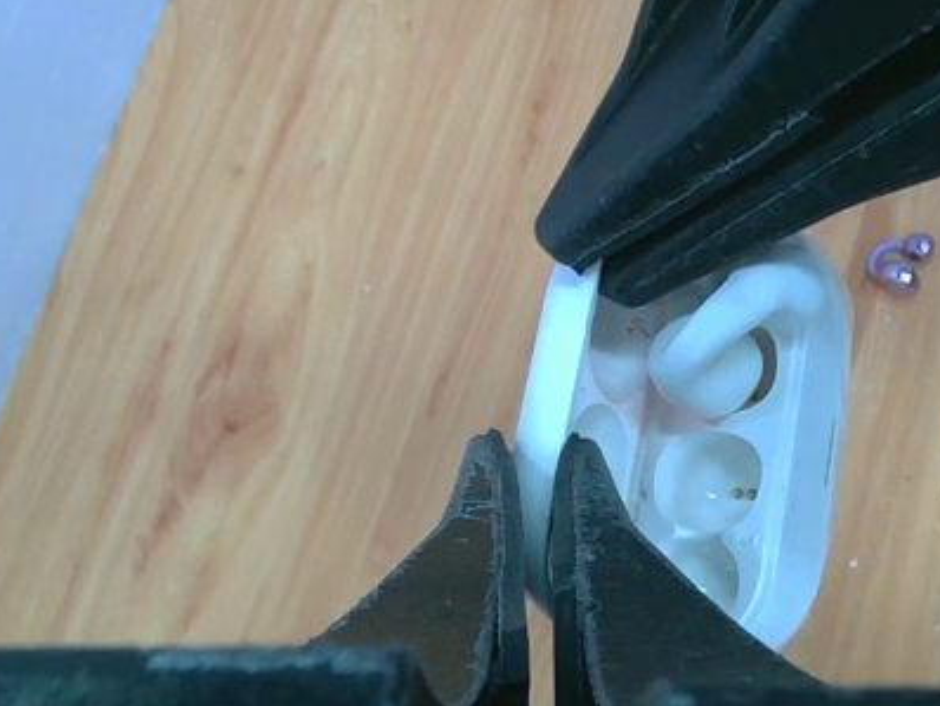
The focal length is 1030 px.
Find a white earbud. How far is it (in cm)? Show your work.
Pixel: (707, 364)
Opposite edges: (670, 399), (801, 267)
Apparent size = sqrt((801 - 670)**2 + (399 - 267)**2) = 186 px
True size ~ 2.6 cm
Distance = focal length * true size / apparent size = 1030 * 2.6 / 186 = 14.4 cm
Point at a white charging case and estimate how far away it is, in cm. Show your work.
Pixel: (726, 482)
Opposite edges: (523, 403), (838, 451)
Apparent size = sqrt((838 - 523)**2 + (451 - 403)**2) = 319 px
True size ~ 4.6 cm
Distance = focal length * true size / apparent size = 1030 * 4.6 / 319 = 14.9 cm
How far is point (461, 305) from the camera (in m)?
0.504
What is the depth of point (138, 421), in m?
0.548
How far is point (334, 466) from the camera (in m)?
0.504
